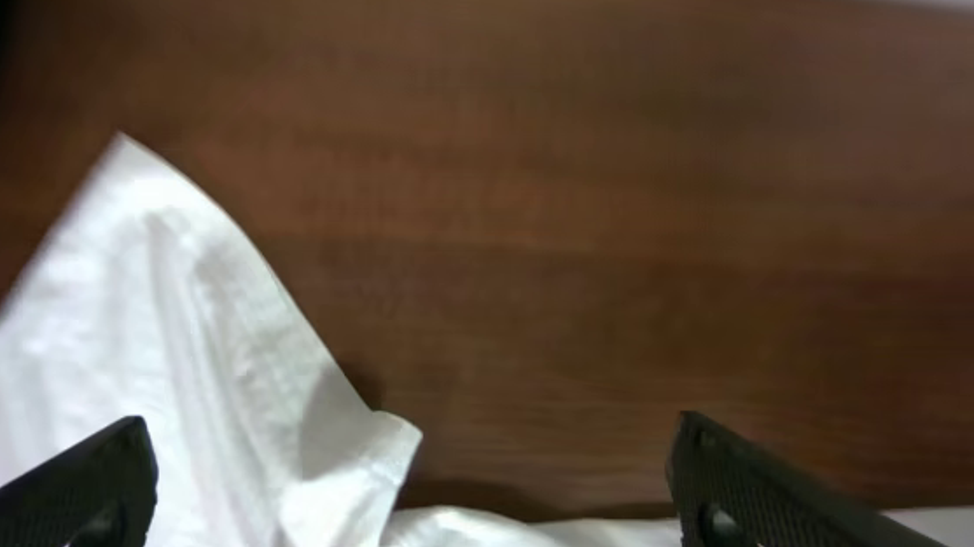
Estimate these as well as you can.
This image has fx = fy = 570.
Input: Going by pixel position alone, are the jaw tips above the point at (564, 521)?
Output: yes
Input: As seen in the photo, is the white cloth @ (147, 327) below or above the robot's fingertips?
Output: above
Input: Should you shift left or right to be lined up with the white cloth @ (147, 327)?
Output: left
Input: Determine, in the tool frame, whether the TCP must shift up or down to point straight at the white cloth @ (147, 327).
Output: down
